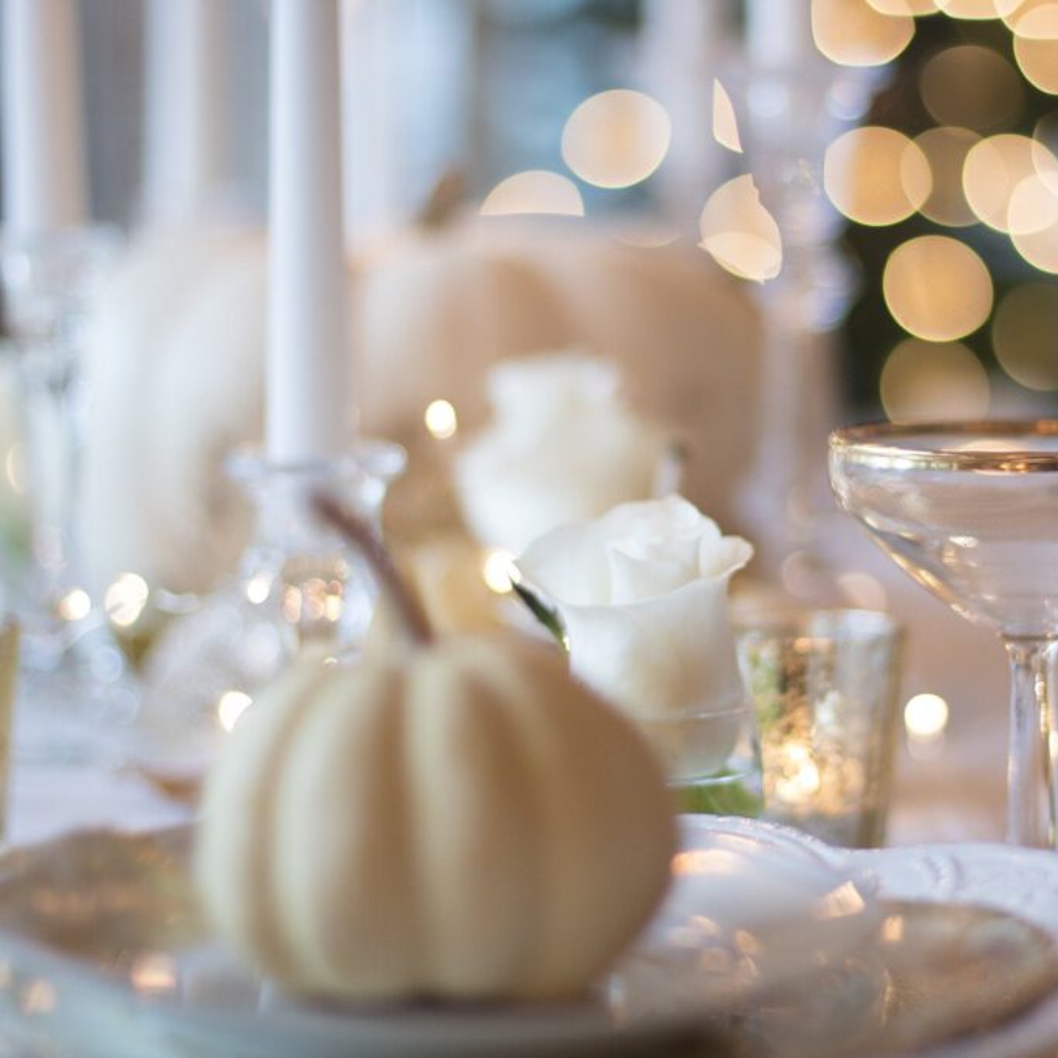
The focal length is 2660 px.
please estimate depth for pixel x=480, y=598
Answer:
0.847m
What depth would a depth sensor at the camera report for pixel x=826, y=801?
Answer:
0.718m
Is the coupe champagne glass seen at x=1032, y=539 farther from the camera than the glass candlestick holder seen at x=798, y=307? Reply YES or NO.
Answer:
NO
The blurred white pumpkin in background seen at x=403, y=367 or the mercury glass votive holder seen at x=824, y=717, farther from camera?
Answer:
The blurred white pumpkin in background
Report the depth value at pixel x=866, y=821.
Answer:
0.726m
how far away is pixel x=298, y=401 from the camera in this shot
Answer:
0.767m
